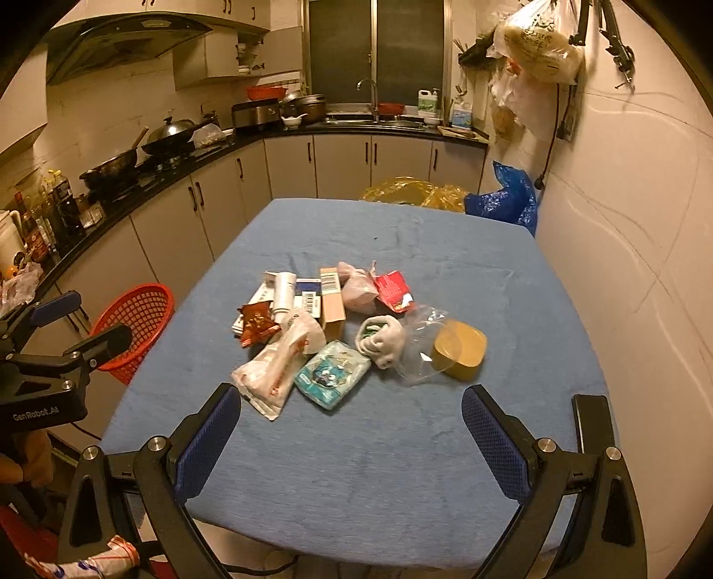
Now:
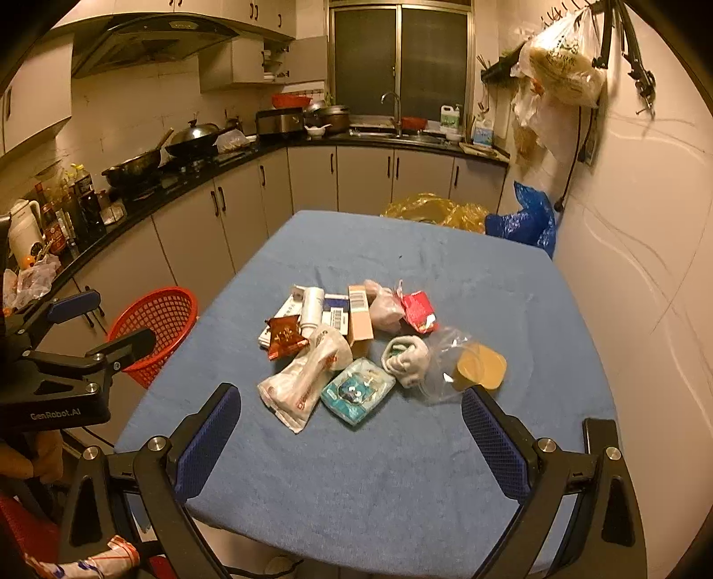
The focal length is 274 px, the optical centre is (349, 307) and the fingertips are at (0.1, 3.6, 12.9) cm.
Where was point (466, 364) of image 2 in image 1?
[444, 342]
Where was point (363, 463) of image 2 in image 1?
[340, 449]
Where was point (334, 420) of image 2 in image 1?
[309, 405]
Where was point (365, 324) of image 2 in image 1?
[337, 306]
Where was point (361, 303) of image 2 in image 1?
[332, 285]
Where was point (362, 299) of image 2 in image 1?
[334, 280]
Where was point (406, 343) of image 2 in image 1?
[380, 322]
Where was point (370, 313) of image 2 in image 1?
[342, 294]
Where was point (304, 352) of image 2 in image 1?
[276, 337]
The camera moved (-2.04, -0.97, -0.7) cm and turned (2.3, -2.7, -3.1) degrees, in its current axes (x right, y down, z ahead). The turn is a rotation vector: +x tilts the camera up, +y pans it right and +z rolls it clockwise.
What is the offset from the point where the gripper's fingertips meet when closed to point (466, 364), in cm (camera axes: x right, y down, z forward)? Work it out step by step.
In image 1: (444, 342)
Lens distortion: small
With the camera's turn undone = (444, 342) rotated by (-2.3, 2.7, 3.1) degrees = (457, 360)
Parallax in x = 457 - 466 = -9 px, too small to triangulate
Depth by eye ≈ 31.6 cm
Right of the camera ≈ 14.6 cm
Down from the camera ≈ 7.1 cm
From the fingertips = (right, down, depth) - fingertips = (14.6, 7.1, 31.6) - (0.1, 3.6, 12.9) = (14.5, 3.5, 18.7) cm
Between the fingers? no
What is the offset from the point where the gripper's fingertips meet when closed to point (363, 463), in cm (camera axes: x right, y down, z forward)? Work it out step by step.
In image 1: (340, 449)
Lens distortion: too large to triangulate
Depth by eye ≈ 25.5 cm
Right of the camera ≈ 1.4 cm
Down from the camera ≈ 16.4 cm
From the fingertips = (right, down, depth) - fingertips = (1.4, 16.4, 25.5) - (0.1, 3.6, 12.9) = (1.3, 12.8, 12.6) cm
Between the fingers? no
